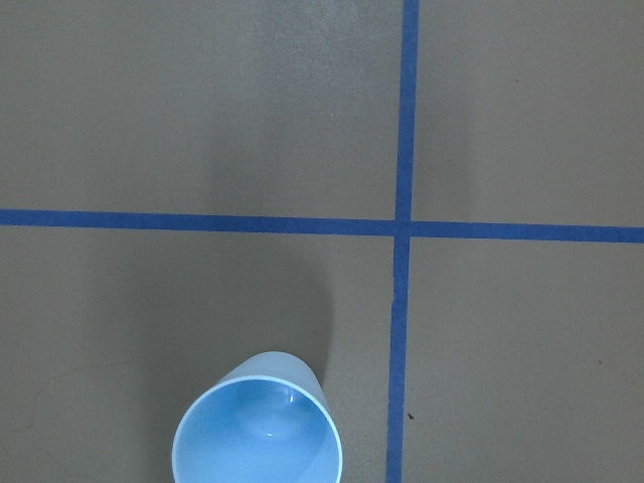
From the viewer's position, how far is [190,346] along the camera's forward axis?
0.292 metres

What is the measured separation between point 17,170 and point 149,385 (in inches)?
6.21

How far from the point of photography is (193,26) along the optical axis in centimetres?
28.8

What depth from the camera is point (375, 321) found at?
0.293m

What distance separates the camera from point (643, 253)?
0.962 ft

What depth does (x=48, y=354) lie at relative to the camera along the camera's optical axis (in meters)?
0.291

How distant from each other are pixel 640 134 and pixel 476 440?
22.0 centimetres

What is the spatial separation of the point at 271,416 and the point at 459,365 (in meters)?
0.123

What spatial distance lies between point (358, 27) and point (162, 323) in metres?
0.222

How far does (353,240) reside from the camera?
0.957 ft

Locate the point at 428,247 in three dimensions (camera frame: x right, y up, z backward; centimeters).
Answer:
(6.7, -0.5, -29.2)

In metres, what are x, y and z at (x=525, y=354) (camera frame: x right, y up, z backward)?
(0.129, -0.073, -0.294)

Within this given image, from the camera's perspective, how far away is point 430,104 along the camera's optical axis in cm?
29.0

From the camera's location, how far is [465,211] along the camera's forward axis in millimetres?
292

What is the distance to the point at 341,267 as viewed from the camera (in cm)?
29.2

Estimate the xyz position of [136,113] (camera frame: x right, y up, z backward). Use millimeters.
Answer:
(-115, 79, -288)

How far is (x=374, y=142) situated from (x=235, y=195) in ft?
0.305

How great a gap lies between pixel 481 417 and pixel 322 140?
0.202 metres
